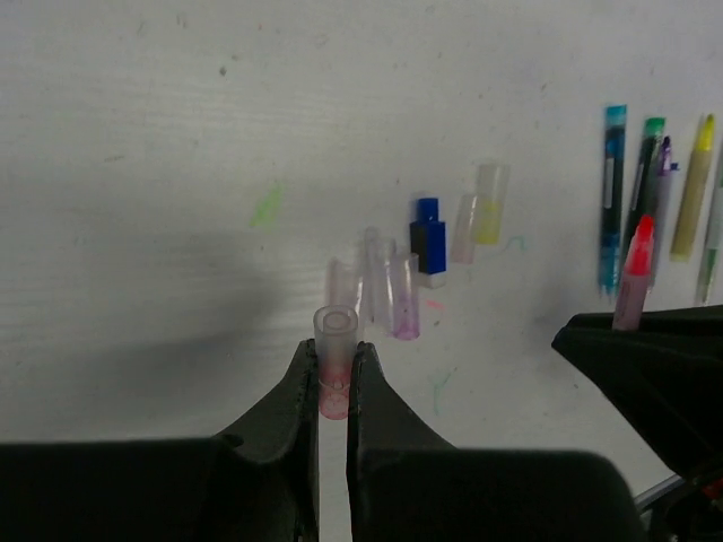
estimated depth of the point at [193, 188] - 0.151 m
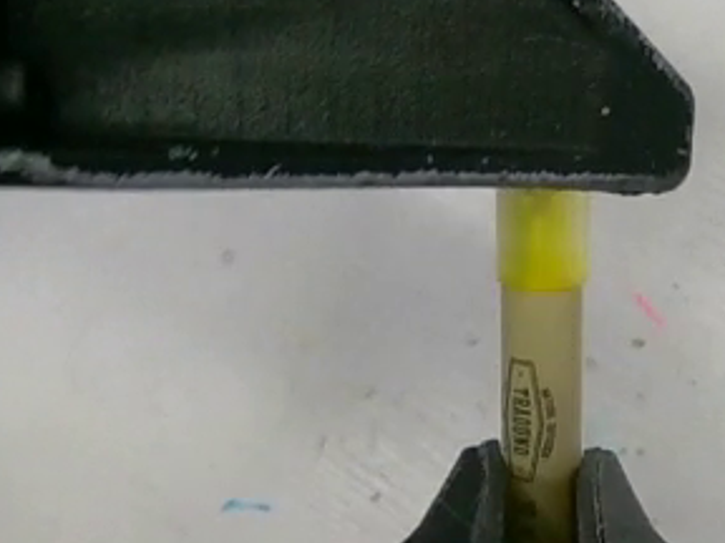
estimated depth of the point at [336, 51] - 0.109 m
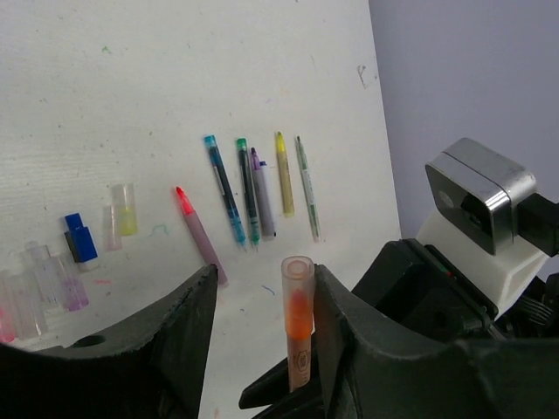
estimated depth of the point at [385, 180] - 0.690 m
